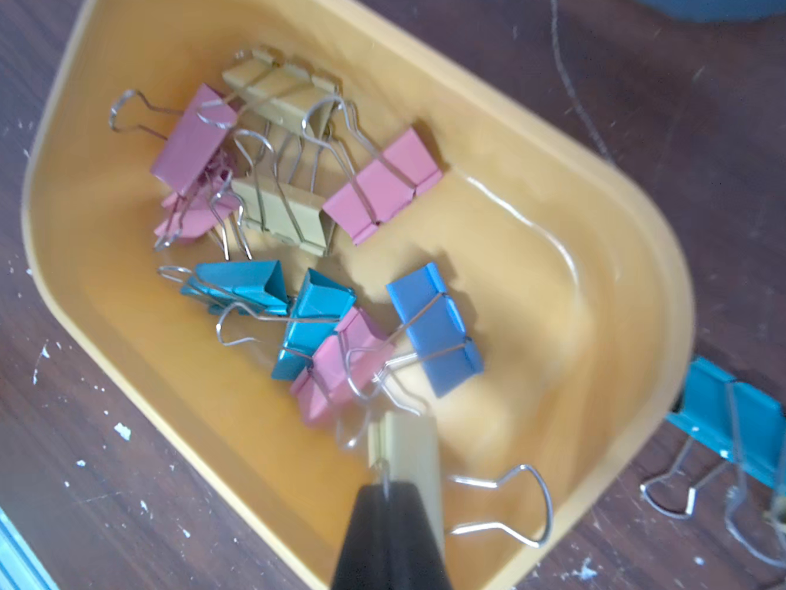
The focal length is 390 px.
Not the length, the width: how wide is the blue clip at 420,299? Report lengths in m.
0.025 meters
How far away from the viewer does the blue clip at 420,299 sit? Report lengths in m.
0.183 meters
